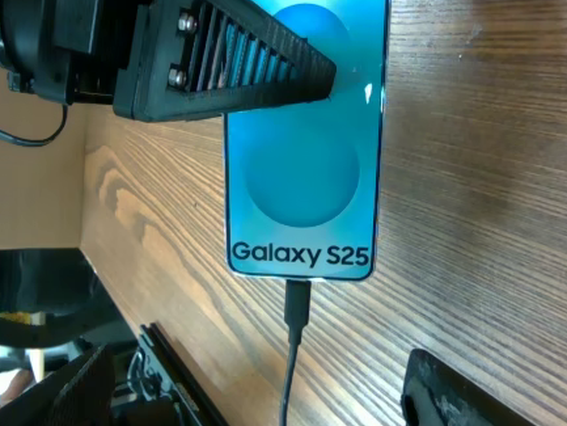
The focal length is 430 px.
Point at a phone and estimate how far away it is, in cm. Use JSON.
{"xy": [303, 147], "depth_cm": 18.5}
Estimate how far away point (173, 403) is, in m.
0.431
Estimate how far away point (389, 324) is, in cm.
25.5
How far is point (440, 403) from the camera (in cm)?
7.6
